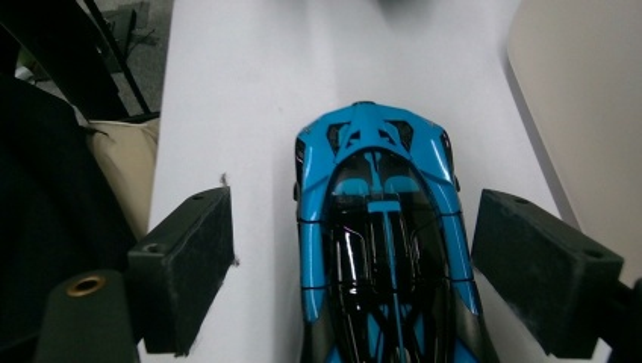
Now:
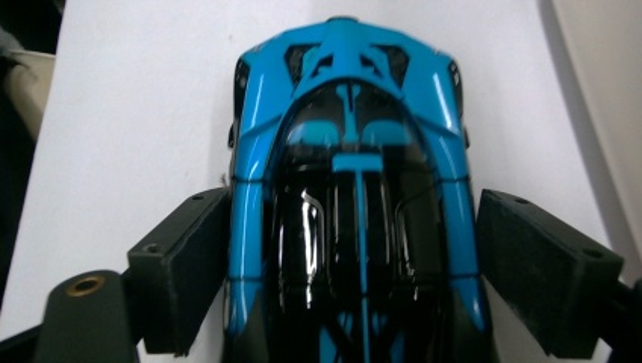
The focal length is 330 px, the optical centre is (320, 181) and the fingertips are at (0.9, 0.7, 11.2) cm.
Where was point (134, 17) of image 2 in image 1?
[211, 99]
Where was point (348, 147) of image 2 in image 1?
[377, 196]
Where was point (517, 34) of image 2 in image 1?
[490, 92]
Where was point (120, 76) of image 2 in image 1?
[205, 141]
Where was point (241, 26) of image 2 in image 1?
[288, 101]
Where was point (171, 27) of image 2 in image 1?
[238, 105]
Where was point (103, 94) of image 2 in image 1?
[194, 154]
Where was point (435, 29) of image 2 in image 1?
[428, 95]
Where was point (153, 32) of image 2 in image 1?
[225, 109]
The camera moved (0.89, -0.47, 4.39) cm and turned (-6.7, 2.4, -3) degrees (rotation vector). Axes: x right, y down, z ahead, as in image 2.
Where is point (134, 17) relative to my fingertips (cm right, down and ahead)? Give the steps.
Match in image 1: (211, 99)
Lens distortion: small
Without the rotation = (211, 99) rotated by (6.7, -2.4, 3) degrees = (197, 49)
Disparity in x = 197 - 134 = 63 px
Pixels from centre = 197 - 320 = -123 px
Depth = (focal length * move right - pixels from centre * move ahead) / disparity = (330 * 0.89 - (-123) * 4.39) / 63 = (293.7 - (-539.97)) / 63 = 833.67 / 63 = 13.2 cm
Right of the camera = (x - centre x) * depth / focal length = (134 - 320) * 13.2 / 330 = -7.4 cm
Down from the camera = (y - centre y) * depth / focal length = (17 - 181) * 13.2 / 330 = -6.6 cm
Offset = (right, down, depth) - fingertips = (-7.4, -6.6, 13.2) - (0.9, 0.7, 11.2) = (-8.3, -7.3, 2.0) cm
Is that point where the fingertips would close? no
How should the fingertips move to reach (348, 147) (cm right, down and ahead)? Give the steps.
Match in image 1: (377, 196)
Lens distortion: small
Without the rotation = (377, 196) rotated by (6.7, -2.4, 3) degrees = (363, 160)
Disparity in x = 363 - 348 = 15 px
Pixels from centre = 363 - 320 = 43 px
Depth = (focal length * move right - pixels from centre * move ahead) / disparity = (330 * 0.89 - 43 * 4.39) / 15 = (293.7 - 188.77) / 15 = 104.93 / 15 = 7.0 cm
Right of the camera = (x - centre x) * depth / focal length = (348 - 320) * 7.0 / 330 = 0.6 cm
Down from the camera = (y - centre y) * depth / focal length = (147 - 181) * 7.0 / 330 = -0.7 cm
Offset = (right, down, depth) - fingertips = (0.6, -0.7, 7.0) - (0.9, 0.7, 11.2) = (-0.3, -1.4, -4.2) cm
Is that point where the fingertips would close? no
